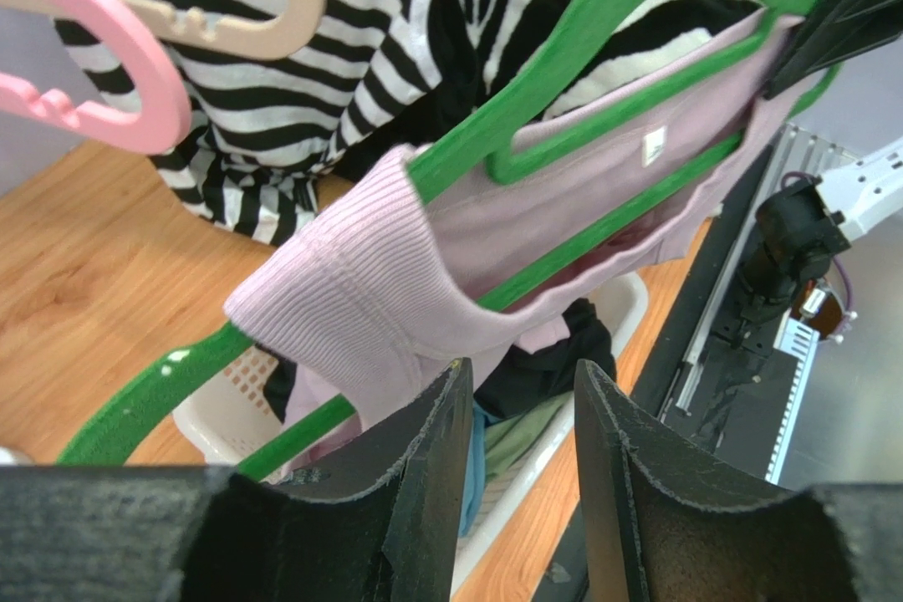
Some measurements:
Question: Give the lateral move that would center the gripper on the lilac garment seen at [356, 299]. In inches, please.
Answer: left by 1.5

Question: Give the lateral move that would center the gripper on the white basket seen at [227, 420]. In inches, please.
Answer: left by 9.4

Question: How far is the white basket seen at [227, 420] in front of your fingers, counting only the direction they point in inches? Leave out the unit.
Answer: 4.8

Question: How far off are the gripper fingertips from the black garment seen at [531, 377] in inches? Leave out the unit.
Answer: 10.9

